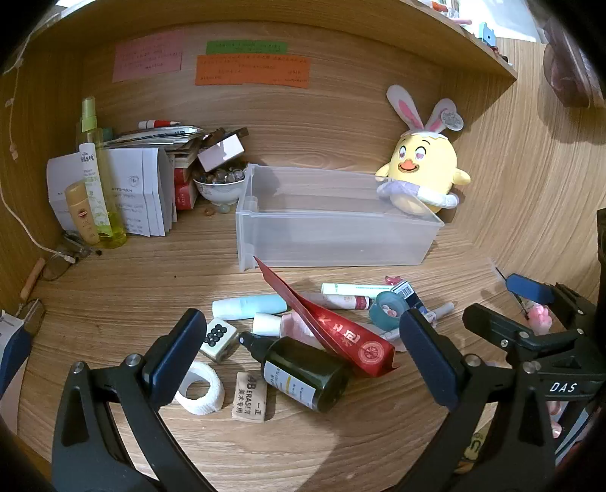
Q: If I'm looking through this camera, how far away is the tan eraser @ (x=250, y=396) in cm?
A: 14.1
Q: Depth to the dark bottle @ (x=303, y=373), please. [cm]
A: 12.9
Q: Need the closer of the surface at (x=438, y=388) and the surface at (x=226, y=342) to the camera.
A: surface at (x=438, y=388)
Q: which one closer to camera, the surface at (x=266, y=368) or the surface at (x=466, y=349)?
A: surface at (x=266, y=368)
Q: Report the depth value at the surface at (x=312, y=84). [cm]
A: 36.5
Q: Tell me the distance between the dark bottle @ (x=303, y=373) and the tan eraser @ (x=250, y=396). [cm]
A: 5.1
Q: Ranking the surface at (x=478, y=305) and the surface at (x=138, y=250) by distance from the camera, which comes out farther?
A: surface at (x=138, y=250)
